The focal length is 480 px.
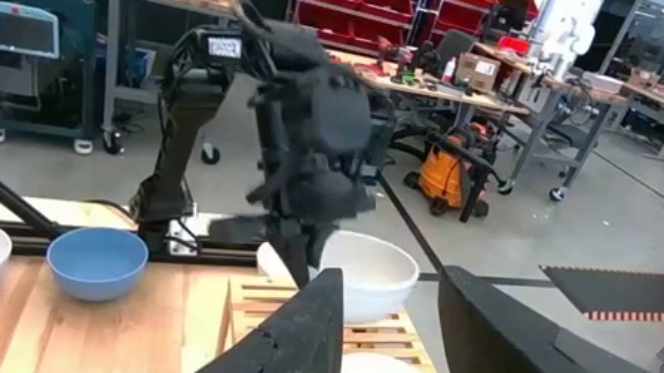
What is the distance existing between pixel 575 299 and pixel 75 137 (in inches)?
120.79

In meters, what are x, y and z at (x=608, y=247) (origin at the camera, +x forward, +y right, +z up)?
(3.500, 2.042, -0.452)

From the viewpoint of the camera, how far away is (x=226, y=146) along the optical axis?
345.5 centimetres

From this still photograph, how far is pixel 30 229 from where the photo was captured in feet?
2.853

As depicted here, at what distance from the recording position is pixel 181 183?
0.862 metres

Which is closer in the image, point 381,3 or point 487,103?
point 487,103

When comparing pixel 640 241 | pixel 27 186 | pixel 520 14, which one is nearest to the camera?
pixel 27 186

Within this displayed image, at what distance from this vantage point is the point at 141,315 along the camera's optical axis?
2.590ft

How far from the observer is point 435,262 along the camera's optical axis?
2.776 meters

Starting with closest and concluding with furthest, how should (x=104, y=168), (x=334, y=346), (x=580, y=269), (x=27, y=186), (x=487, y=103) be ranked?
(x=334, y=346) → (x=27, y=186) → (x=104, y=168) → (x=580, y=269) → (x=487, y=103)

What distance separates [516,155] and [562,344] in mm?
4482

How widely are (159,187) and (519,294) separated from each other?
2.374m

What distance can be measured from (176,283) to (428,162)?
2.756 meters

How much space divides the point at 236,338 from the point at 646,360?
2.655m

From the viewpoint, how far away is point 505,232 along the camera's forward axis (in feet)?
10.883

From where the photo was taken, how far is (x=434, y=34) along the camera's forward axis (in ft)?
15.709

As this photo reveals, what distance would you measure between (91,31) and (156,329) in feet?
7.420

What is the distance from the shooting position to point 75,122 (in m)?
2.884

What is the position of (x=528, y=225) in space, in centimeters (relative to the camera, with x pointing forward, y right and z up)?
(349.9, 143.7, -28.6)

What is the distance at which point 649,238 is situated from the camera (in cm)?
385.3

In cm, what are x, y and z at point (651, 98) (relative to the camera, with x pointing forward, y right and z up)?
(554.3, 370.6, 101.3)

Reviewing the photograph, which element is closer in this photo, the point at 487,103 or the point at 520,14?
the point at 487,103

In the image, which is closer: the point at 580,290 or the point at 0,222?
the point at 0,222
